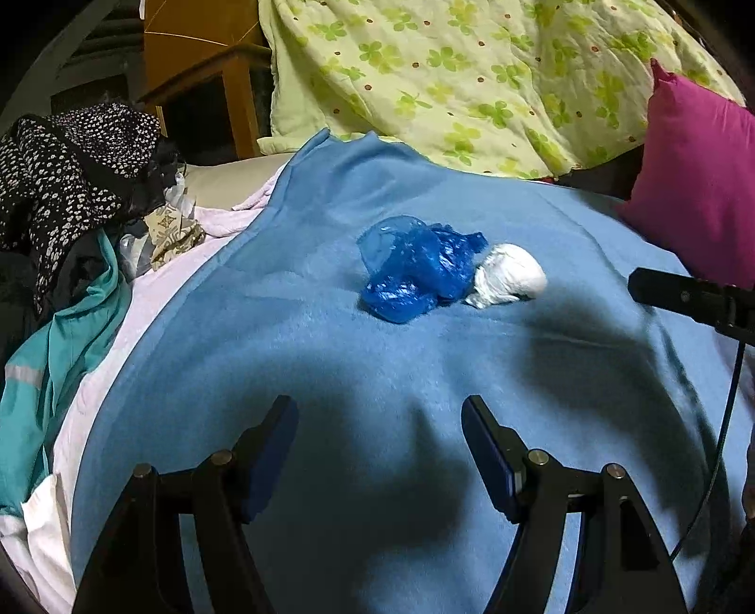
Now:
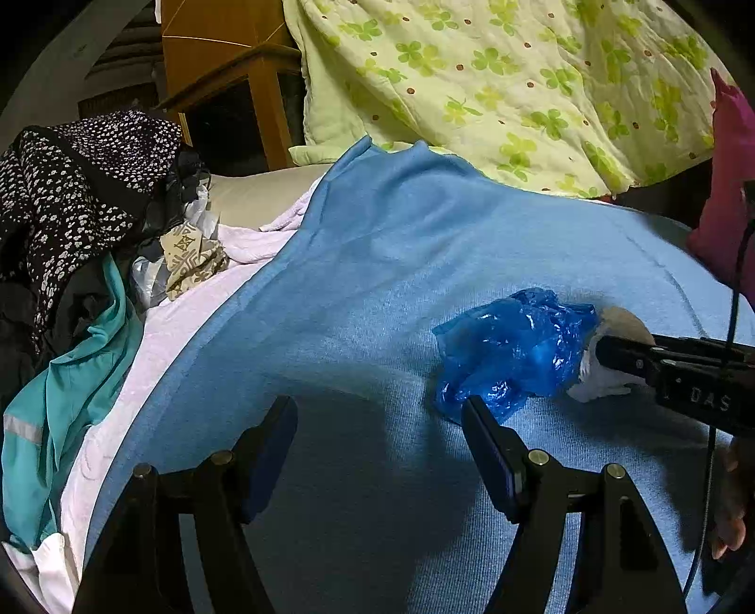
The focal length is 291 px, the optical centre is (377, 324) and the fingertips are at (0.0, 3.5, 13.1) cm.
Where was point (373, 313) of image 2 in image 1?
[324, 257]
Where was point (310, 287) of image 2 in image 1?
[276, 246]
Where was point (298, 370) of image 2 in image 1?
[269, 303]
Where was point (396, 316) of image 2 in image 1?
[341, 258]
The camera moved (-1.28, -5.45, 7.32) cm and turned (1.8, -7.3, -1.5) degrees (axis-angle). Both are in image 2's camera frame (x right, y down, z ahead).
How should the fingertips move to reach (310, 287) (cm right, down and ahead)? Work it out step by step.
Same point in image 1: (276, 246)
Lens distortion: too large to triangulate
Estimated depth ≈ 29.1 cm
Right of the camera ≈ -6.9 cm
Down from the camera ≈ -3.8 cm
Offset = (right, down, depth) − fingertips = (-6.9, -3.8, 29.1) − (0.0, 3.5, 13.1) = (-6.9, -7.3, 16.0) cm
If I closed now, would that point be between the fingertips? no
